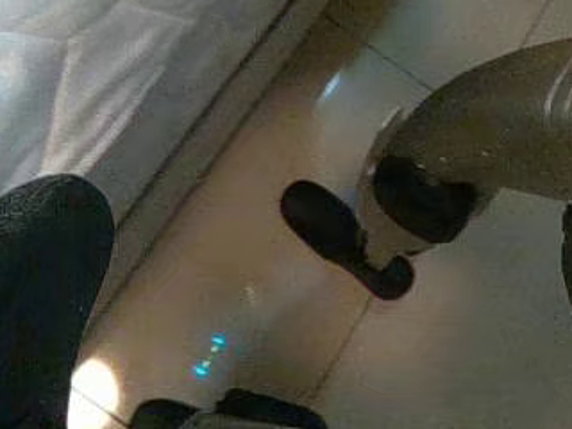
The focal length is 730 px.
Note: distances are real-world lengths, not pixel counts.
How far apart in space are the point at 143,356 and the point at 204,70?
44.3 centimetres

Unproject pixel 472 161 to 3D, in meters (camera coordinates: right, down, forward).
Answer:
(0.119, -0.033, 0.464)

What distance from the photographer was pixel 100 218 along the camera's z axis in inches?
4.01

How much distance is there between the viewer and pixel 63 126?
30.1 cm

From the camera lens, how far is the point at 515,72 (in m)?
0.41

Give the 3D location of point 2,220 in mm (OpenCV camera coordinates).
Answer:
(-33, 1, 84)

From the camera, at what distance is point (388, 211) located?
1.867ft

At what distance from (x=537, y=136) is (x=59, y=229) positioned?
0.34 m

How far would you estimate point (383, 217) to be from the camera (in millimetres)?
593

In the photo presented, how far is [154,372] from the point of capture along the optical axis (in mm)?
796

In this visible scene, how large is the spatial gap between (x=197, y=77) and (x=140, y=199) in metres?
0.13

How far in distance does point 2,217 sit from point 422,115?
0.45 meters

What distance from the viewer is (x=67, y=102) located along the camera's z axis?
0.30 m

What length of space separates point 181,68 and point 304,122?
1.628 feet

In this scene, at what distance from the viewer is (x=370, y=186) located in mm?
581

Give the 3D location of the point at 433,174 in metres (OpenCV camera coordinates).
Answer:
(0.106, -0.029, 0.522)

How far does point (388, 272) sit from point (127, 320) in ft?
0.96

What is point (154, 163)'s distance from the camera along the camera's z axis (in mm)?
478
